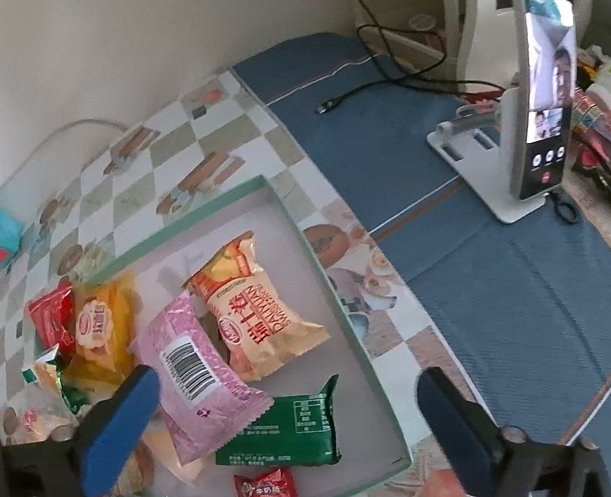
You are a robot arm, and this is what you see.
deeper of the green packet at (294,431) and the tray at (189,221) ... tray
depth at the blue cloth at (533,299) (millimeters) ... 180
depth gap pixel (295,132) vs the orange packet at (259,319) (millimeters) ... 140
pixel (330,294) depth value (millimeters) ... 198
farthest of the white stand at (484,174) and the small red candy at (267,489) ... white stand
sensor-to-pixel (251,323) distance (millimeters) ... 173
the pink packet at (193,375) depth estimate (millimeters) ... 140
